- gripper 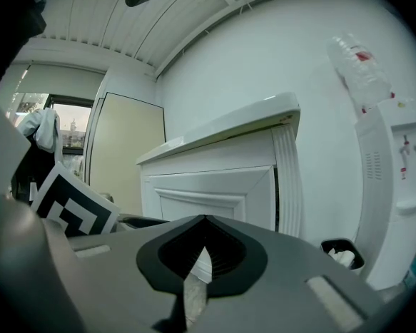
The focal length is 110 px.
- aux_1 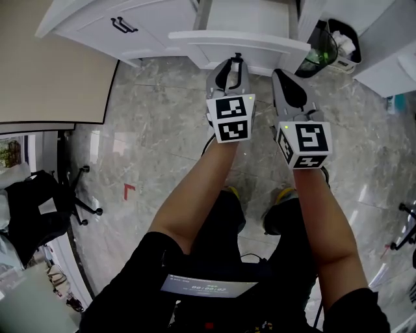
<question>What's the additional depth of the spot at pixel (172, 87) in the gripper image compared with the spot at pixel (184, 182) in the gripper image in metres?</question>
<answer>1.01 m.</answer>
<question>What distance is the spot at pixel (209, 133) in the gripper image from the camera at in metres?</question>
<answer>0.31 m.</answer>
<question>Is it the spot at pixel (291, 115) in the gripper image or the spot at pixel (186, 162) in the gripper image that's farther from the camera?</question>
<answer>The spot at pixel (186, 162) in the gripper image.</answer>
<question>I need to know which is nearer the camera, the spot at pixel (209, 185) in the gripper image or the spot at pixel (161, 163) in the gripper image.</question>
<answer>The spot at pixel (209, 185) in the gripper image.</answer>
